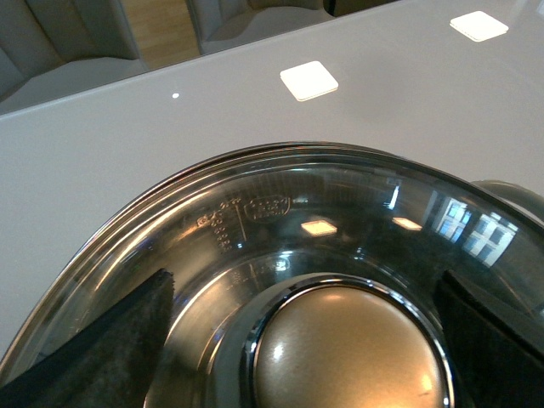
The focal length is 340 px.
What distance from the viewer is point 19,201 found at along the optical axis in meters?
0.366

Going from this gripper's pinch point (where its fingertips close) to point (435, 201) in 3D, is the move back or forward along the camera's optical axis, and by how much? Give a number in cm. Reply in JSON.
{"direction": "forward", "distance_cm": 7.4}

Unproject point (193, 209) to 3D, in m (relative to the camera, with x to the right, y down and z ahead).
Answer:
(-0.041, 0.000, 0.178)

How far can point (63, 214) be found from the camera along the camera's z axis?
13.91 inches

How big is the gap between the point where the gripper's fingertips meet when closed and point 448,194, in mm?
113

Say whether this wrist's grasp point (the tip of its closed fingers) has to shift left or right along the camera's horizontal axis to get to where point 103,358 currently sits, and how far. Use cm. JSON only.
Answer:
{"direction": "left", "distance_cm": 4.2}

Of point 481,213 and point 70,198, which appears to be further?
point 70,198

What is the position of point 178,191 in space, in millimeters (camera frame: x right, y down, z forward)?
(-48, -9, 177)

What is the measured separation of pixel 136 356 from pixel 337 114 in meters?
0.386

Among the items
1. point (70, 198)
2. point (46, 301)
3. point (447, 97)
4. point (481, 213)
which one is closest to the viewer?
point (46, 301)

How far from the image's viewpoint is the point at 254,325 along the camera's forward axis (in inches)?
3.27

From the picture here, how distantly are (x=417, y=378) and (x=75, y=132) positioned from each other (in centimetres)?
46.5

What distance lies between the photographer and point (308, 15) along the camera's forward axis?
1114 millimetres

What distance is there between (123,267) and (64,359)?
0.102m

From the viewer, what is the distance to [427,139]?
0.386 metres

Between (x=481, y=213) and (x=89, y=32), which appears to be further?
(x=89, y=32)

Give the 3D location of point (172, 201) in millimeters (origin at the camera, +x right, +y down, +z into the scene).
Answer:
(-51, -4, 175)

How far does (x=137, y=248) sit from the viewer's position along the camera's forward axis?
16.6 centimetres

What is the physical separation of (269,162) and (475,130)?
0.319 metres

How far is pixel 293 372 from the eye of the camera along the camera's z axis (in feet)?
0.241

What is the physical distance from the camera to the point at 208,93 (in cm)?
45.0

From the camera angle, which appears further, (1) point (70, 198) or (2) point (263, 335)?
(1) point (70, 198)

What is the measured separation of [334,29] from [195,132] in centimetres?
28.7

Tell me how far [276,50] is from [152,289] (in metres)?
0.482

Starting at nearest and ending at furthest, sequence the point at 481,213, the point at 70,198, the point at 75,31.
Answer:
the point at 481,213
the point at 70,198
the point at 75,31

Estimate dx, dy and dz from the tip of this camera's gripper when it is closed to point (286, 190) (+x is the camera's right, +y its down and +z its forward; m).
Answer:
(-0.001, -0.032, 0.091)

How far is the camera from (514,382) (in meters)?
0.072
